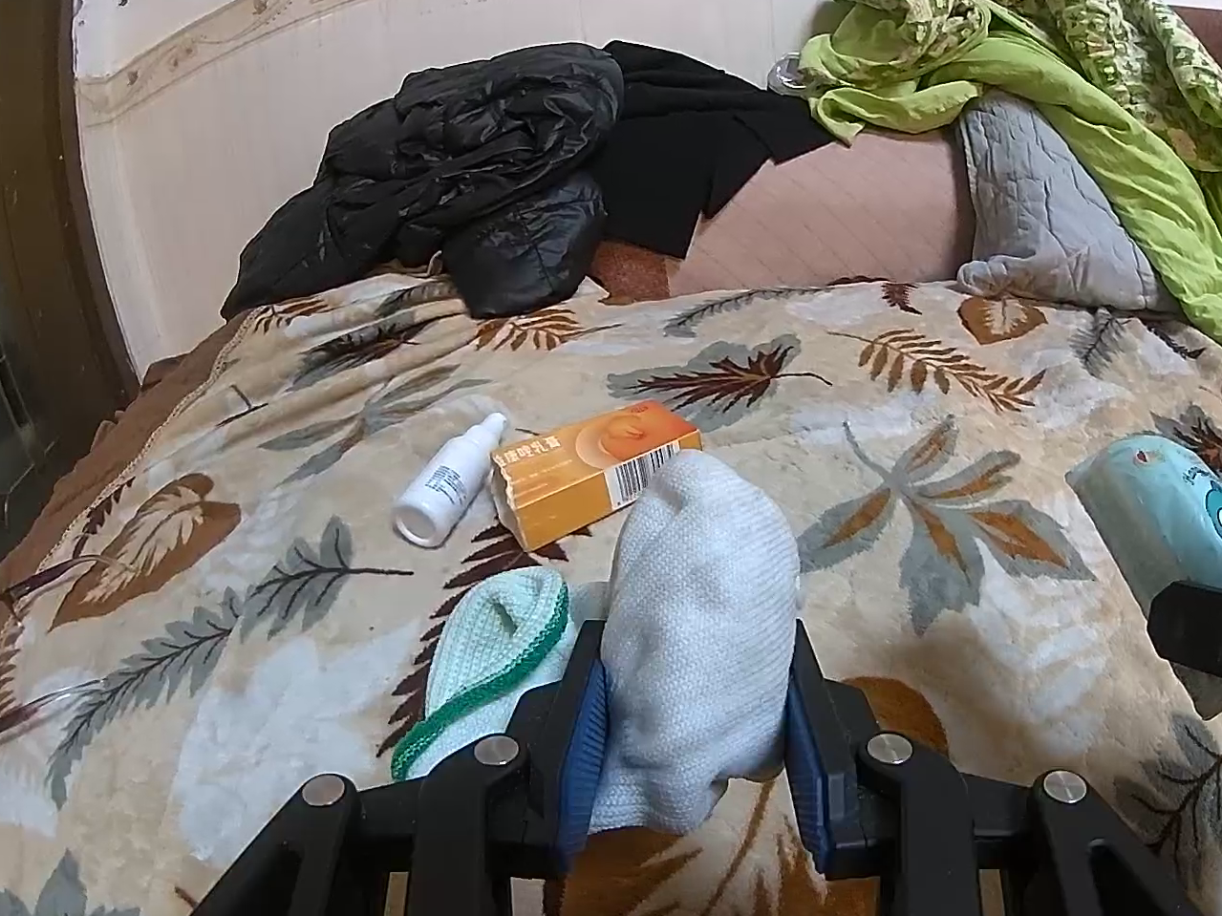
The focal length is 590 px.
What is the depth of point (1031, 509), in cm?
27.3
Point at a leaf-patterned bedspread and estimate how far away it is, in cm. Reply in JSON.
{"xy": [253, 618], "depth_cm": 20.6}
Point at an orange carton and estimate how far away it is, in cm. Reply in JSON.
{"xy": [561, 480], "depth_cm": 27.0}
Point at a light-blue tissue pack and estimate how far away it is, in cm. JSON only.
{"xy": [1171, 523], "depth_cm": 10.6}
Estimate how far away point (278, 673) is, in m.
0.190
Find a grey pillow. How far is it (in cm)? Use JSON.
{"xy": [1049, 239], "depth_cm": 51.7}
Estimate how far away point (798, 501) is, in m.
0.288
